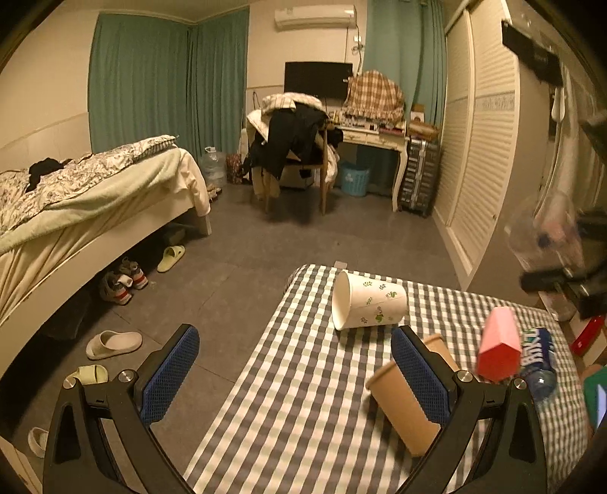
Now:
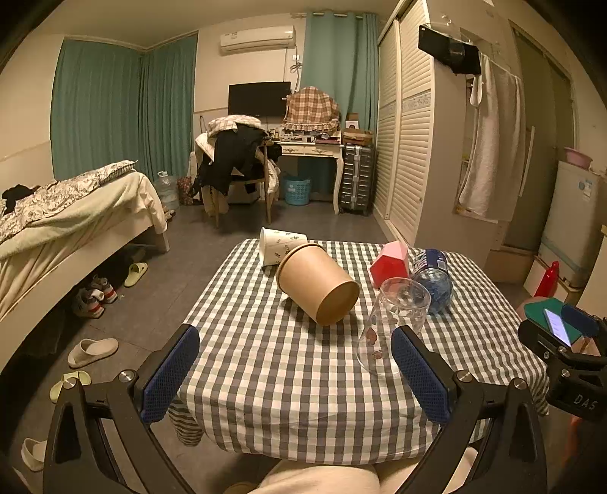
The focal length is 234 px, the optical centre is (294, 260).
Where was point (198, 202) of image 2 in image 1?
[247, 182]
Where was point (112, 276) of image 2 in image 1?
[146, 257]
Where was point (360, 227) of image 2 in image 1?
[418, 229]
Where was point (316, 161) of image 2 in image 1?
[377, 151]
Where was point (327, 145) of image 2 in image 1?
[391, 136]
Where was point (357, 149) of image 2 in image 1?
[423, 144]
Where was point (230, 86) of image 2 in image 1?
[287, 63]
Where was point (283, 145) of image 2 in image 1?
[345, 131]
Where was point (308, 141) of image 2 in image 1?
[371, 129]
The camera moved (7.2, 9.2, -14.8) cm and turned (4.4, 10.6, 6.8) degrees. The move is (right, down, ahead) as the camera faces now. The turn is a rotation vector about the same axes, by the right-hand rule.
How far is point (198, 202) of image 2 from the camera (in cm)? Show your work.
Match in image 1: (247, 182)
Lens distortion: too large to triangulate
Depth by eye ≈ 256.3 cm
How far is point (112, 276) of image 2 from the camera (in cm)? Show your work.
Match in image 1: (146, 257)
Lens distortion: too large to triangulate
Depth by eye ≈ 122.4 cm
